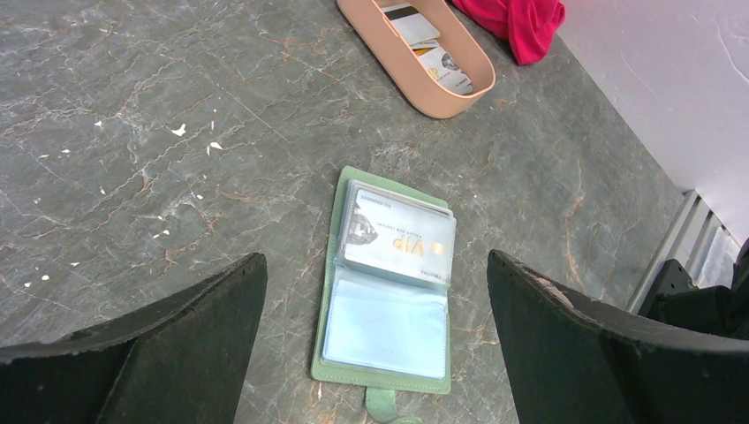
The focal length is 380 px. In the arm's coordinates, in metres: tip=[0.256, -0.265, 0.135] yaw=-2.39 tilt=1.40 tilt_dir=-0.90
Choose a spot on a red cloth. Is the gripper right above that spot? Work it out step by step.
Red cloth: at (524, 21)
Spot straight below the gripper: (296, 325)
Offset right in the picture ≈ 0.233 m
Offset up in the picture ≈ 0.378 m
Picture right, in the arm's axes = (cos(yaw), sin(yaw)) = (cos(-2.39), sin(-2.39)) = (-0.731, -0.683)
Picture up, in the arm's axes = (-sin(yaw), cos(yaw)) = (0.683, -0.731)
Move = offset right × picture right + offset up × picture up = 0.233 × (-0.731, -0.683) + 0.378 × (0.683, -0.731) = (0.088, -0.435) m
Goal = tip + move = (0.256, -0.265) + (0.088, -0.435) = (0.344, -0.700) m
Length of the move = √(0.088² + (-0.435)²) = 0.444 m
Lined up (within 0.02 m)? 0.444 ≥ 0.02, so no
